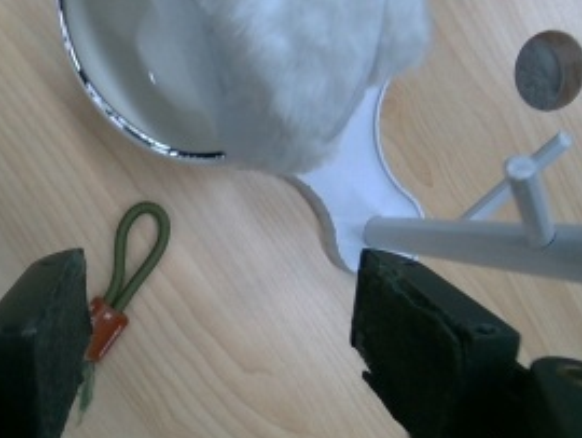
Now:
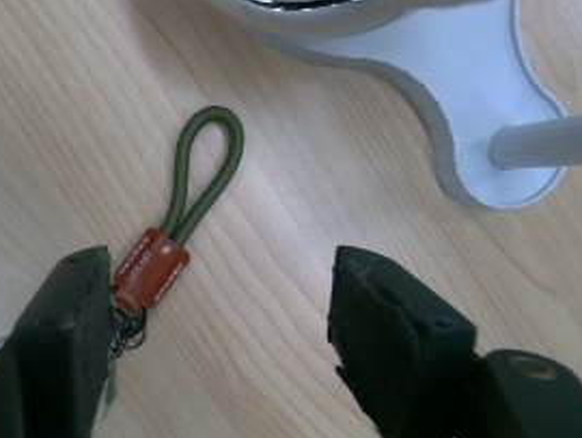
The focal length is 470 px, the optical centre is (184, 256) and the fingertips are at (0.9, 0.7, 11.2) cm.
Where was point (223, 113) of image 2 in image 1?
[153, 207]
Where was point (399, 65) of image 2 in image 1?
[292, 173]
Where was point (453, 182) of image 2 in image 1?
[337, 257]
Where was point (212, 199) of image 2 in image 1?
[146, 273]
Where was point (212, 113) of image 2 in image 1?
[145, 207]
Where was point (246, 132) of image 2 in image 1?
[172, 221]
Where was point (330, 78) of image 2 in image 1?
[240, 178]
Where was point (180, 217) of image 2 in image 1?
[119, 289]
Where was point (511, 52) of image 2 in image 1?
[376, 162]
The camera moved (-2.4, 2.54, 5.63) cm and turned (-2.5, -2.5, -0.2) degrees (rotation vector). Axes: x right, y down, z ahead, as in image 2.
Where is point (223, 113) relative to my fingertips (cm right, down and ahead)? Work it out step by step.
In image 1: (153, 207)
Lens distortion: small
Corrected for the turn = (153, 207) rotated by (2.5, 2.5, 0.2) degrees = (174, 186)
Disparity in y = 186 − 113 = 73 px
Pixels from centre = 186 − 256 = -70 px
Depth = (focal length × move down − pixels from centre × move ahead) ÷ disparity = (470 × 2.54 − (-70) × 5.63) ÷ 73 = (1193.8 − (-394.1)) ÷ 73 = 1587.9 ÷ 73 = 21.8 cm
Right of the camera = (x − centre x) × depth ÷ focal length = (223 − 184) × 21.8 ÷ 470 = 1.8 cm
Down from the camera = (y − centre y) × depth ÷ focal length = (113 − 256) × 21.8 ÷ 470 = -6.6 cm
Offset = (right, down, depth) − fingertips = (1.8, -6.6, 21.8) − (0.9, 0.7, 11.2) = (0.9, -7.3, 10.6) cm
Would the fingertips close on that exact spot? no
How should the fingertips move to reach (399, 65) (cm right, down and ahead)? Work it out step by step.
In image 1: (292, 173)
Lens distortion: small
Corrected for the turn = (292, 173) rotated by (2.5, 2.5, 0.2) degrees = (315, 151)
Disparity in y = 151 − 65 = 86 px
Pixels from centre = 151 − 256 = -105 px
Depth = (focal length × move down − pixels from centre × move ahead) ÷ disparity = (470 × 2.54 − (-105) × 5.63) ÷ 86 = (1193.8 − (-591.15)) ÷ 86 = 1784.95 ÷ 86 = 20.8 cm
Right of the camera ≈ 9.6 cm
Down from the camera ≈ -8.5 cm
Offset = (right, down, depth) − fingertips = (9.6, -8.5, 20.8) − (0.9, 0.7, 11.2) = (8.7, -9.2, 9.6) cm
Would the fingertips close on that exact spot? no
